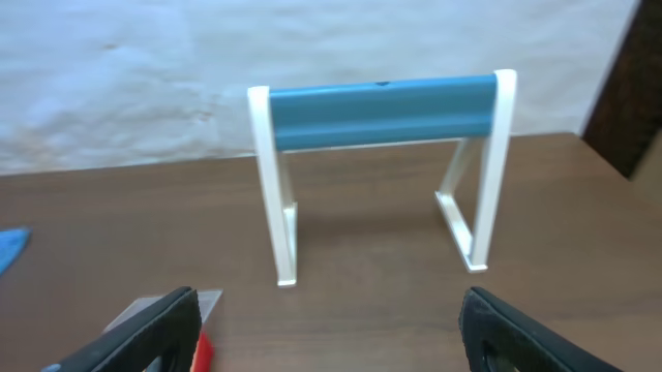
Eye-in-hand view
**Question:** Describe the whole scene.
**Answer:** A stand with white legs and a blue panel across its top sits on a brown surface, in front of a pale, uneven wall. Two dark gripper fingers reach in from the bottom of the view, and a partly hidden red and grey object is beside the left one. A bit of blue shows at the left edge, and something dark brown stands at the upper right.

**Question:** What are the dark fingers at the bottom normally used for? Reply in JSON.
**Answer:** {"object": "gripper fingers", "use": "grasping and holding objects"}

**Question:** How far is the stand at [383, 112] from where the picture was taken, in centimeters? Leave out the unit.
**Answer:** 39.1

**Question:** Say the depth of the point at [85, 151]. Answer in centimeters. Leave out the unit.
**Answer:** 71.6

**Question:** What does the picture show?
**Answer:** A gripper's view of a blue and white stand on a brown surface near a whitish wall.

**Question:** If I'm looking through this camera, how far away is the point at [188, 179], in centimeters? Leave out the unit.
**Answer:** 69.9

